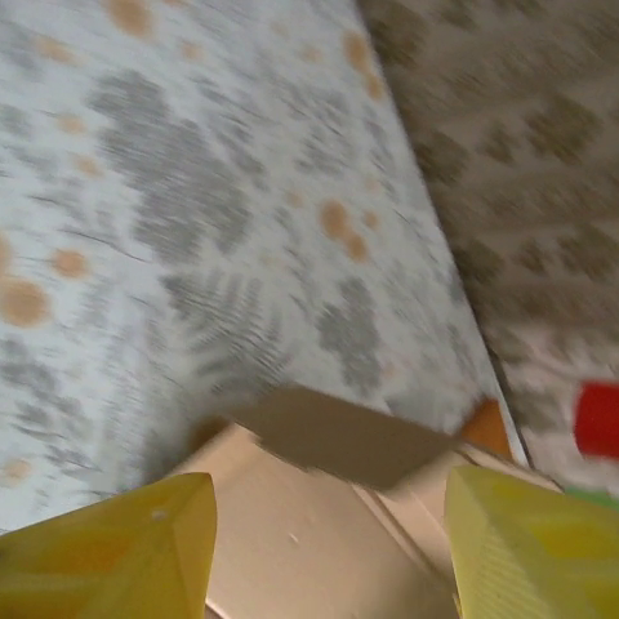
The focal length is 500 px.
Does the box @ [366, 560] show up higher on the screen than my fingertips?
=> No.
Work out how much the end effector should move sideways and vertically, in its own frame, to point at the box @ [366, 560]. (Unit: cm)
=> Aligning the claw with the box @ [366, 560] in the end effector's frame takes 3.7 cm to the right and 31.9 cm down.
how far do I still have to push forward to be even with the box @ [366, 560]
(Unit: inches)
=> Around 9.1 in forward.
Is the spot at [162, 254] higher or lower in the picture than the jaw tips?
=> In the picture, the spot at [162, 254] appears higher than the jaw tips.
